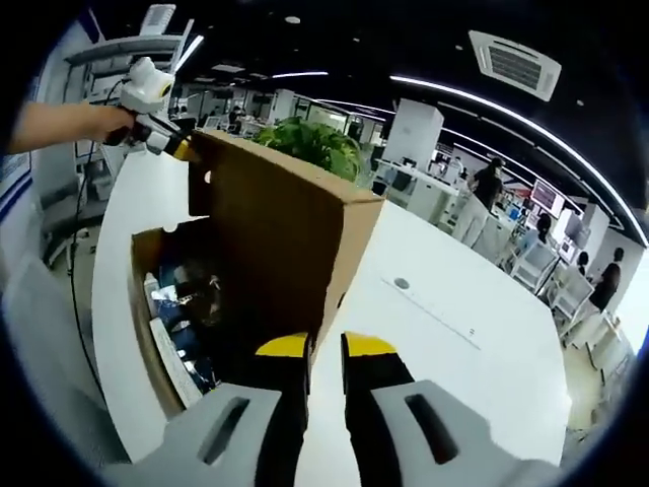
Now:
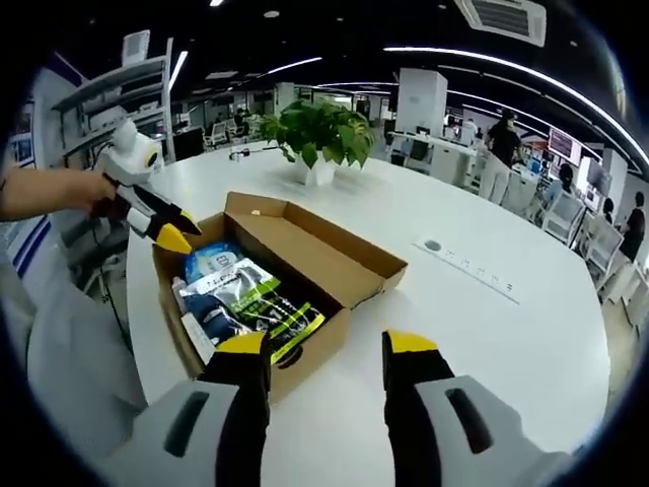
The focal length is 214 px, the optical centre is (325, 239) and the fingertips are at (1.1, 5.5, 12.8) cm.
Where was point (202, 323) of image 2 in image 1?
[170, 332]
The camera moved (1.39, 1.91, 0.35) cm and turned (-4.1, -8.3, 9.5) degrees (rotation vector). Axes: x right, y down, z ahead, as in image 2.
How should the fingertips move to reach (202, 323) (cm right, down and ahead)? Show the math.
In image 1: (170, 332)
Lens distortion: too large to triangulate
Depth by eye ≈ 19.7 cm
Right of the camera ≈ -13.8 cm
Down from the camera ≈ 9.3 cm
Offset = (right, down, depth) - fingertips = (-13.8, 9.3, 19.7) - (1.1, 5.5, 12.8) = (-14.9, 3.8, 6.9) cm
Would closing now pinch that exact spot? no
